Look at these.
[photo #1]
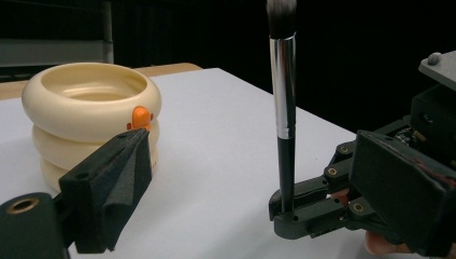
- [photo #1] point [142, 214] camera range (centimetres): 21.1
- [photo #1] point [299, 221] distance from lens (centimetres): 13.0
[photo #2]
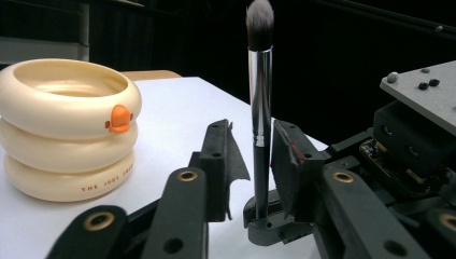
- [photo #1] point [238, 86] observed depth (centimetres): 53.5
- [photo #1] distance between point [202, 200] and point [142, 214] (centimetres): 5.9
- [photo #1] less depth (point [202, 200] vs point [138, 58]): point [202, 200]
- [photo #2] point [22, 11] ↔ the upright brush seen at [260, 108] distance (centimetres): 170.1
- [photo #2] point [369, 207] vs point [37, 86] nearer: point [369, 207]
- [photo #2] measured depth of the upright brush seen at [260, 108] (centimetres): 7.6
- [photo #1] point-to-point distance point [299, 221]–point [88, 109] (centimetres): 15.6
